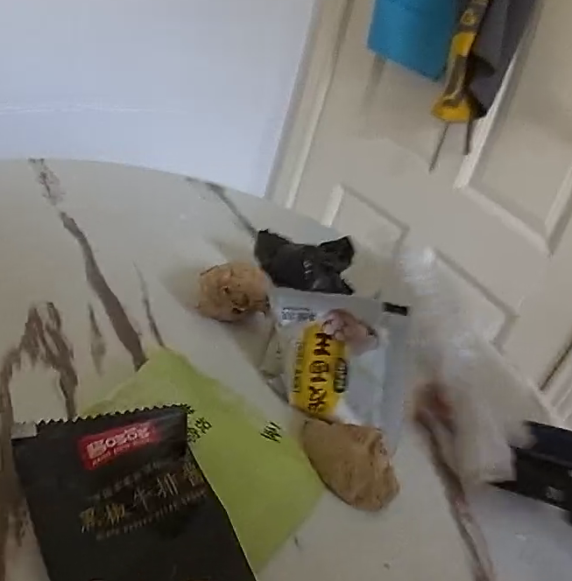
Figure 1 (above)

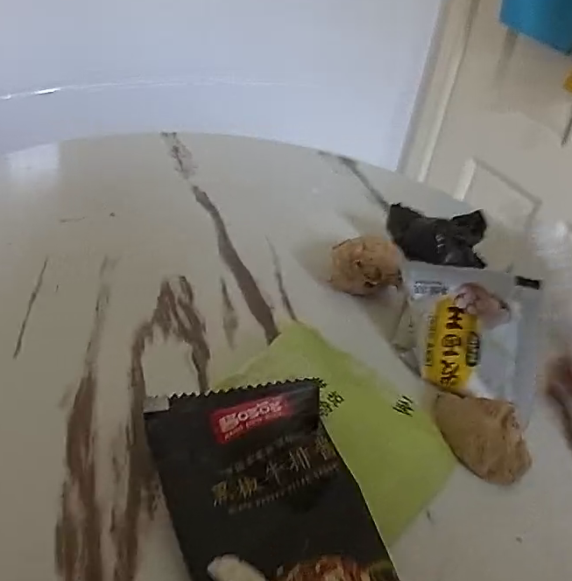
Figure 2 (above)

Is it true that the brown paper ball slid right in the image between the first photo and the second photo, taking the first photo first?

Yes.

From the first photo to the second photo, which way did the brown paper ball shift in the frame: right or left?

Right.

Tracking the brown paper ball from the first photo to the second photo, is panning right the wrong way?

No.

